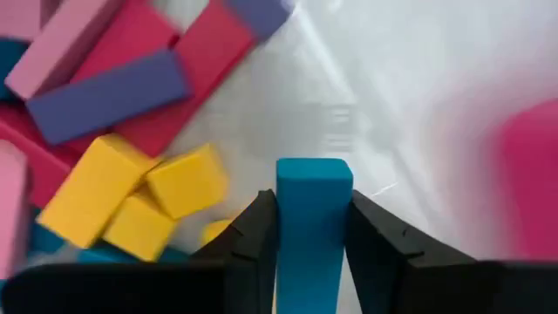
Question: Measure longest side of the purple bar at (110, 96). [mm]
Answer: Around 81 millimeters.

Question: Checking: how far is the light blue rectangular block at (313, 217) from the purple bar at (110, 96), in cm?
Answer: Around 12.2 centimeters.

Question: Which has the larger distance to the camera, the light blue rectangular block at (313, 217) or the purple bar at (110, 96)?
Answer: The purple bar.

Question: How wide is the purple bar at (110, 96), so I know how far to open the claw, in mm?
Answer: Around 26 millimeters.

